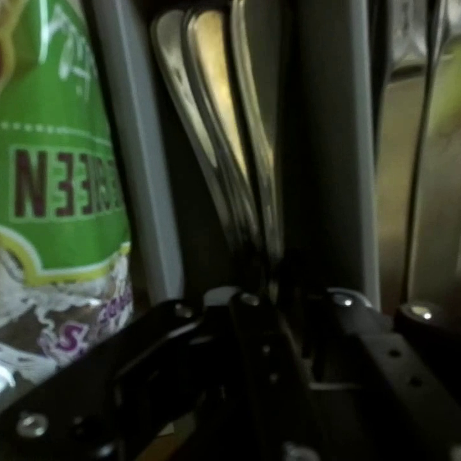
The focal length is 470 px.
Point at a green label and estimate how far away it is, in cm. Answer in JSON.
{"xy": [48, 199], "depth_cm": 9.3}
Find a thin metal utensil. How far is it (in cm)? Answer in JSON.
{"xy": [401, 45], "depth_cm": 14.5}
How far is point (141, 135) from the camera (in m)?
0.14
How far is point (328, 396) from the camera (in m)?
0.09
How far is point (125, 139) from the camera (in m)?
0.14
